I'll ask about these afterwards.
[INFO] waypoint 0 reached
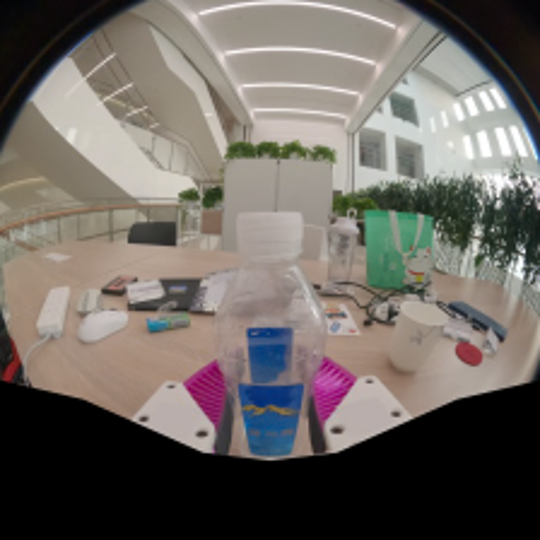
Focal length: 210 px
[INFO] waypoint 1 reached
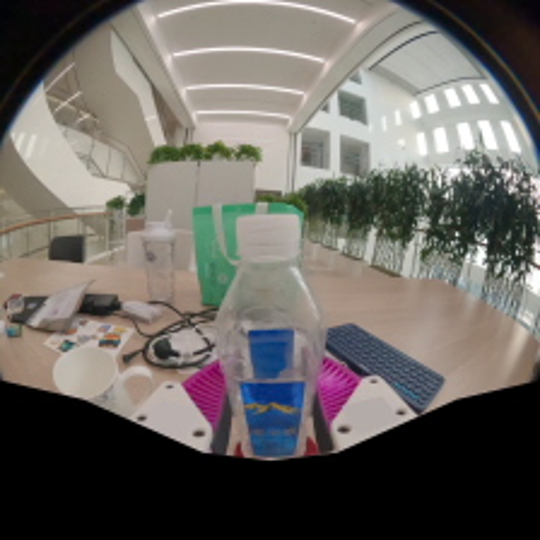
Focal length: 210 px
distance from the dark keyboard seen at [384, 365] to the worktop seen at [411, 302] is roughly 1.4 ft
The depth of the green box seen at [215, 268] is 1.6 ft.
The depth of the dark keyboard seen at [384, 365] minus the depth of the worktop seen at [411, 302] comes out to -1.0 ft.
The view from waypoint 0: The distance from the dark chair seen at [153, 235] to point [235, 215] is 5.4 ft.
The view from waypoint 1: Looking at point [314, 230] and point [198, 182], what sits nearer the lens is point [198, 182].
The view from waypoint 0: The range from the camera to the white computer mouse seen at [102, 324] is 0.9 ft.
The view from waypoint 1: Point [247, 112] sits 19.6 ft from the camera.
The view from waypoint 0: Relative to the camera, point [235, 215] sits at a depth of 9.7 ft.
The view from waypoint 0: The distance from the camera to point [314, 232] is 3.4 ft.
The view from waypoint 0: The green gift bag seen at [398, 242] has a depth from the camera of 1.9 ft.
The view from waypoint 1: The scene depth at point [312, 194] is 14.8 ft.
